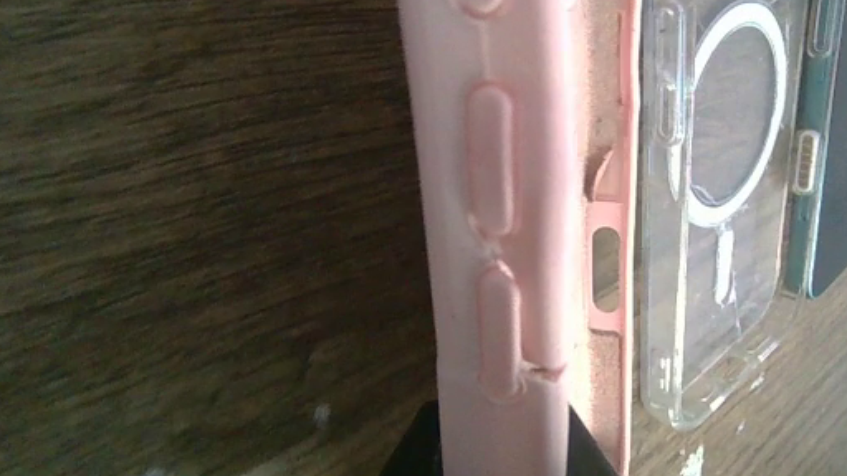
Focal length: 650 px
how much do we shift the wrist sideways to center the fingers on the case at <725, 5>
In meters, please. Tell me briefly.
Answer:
Roughly 0.052 meters to the right for the case at <725, 5>.
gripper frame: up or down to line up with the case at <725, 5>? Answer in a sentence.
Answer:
For pointing at the case at <725, 5>, the required vertical shift in gripper coordinates is up.
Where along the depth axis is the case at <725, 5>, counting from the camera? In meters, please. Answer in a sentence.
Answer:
It's 0.146 meters away.
